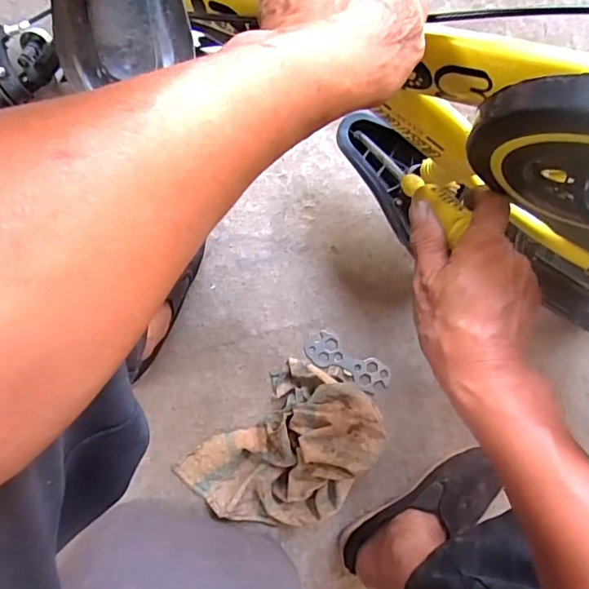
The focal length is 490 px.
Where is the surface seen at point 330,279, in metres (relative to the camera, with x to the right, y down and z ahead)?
(0.048, -0.020, 0.656)

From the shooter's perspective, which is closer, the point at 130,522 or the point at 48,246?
the point at 48,246

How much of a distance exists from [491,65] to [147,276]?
0.239m

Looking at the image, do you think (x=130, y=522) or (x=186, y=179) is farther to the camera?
(x=130, y=522)

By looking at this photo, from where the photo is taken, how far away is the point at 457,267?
30.4 centimetres

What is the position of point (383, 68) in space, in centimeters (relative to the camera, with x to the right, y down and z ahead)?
(4.0, -10.3, 22.6)

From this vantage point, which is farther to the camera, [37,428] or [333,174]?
[333,174]

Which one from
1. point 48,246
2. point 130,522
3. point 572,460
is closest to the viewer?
point 48,246

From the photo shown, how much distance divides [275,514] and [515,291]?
48.5 centimetres

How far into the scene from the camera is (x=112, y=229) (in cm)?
13.0

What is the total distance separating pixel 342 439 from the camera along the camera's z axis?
600 mm

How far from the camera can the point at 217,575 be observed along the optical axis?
0.518 metres

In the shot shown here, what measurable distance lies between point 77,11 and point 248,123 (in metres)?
0.143

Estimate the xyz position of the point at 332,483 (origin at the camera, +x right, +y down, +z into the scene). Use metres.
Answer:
(0.050, 0.247, 0.648)

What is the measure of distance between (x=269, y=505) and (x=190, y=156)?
1.954 feet

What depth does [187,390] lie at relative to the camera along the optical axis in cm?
64.5

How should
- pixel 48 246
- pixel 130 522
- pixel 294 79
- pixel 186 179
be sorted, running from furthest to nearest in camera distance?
pixel 130 522 > pixel 294 79 > pixel 186 179 > pixel 48 246

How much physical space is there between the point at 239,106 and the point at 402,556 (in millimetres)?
570

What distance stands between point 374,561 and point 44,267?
0.624 m

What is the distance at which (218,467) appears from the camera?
0.651 m

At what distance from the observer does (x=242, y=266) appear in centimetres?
63.4

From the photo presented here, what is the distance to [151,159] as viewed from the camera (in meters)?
0.141

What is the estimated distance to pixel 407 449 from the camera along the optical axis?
68.8 centimetres
